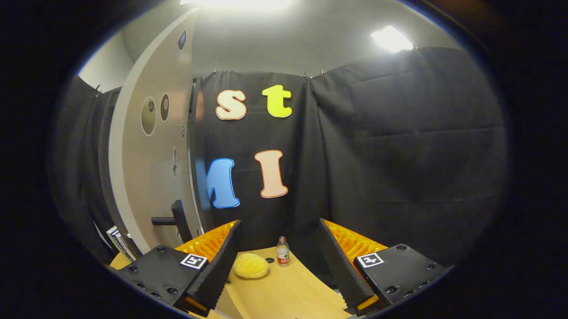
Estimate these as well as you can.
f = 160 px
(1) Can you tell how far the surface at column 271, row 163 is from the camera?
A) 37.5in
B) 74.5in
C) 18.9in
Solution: A
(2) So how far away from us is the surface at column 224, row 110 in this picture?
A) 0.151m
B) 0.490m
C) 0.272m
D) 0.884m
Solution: D
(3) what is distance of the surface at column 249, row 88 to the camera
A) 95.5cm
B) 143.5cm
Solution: A
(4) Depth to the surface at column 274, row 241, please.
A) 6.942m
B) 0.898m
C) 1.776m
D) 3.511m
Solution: B
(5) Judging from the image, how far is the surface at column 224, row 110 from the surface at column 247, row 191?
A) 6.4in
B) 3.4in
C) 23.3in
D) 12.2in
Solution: C
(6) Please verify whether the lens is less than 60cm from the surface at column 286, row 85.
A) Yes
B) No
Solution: B
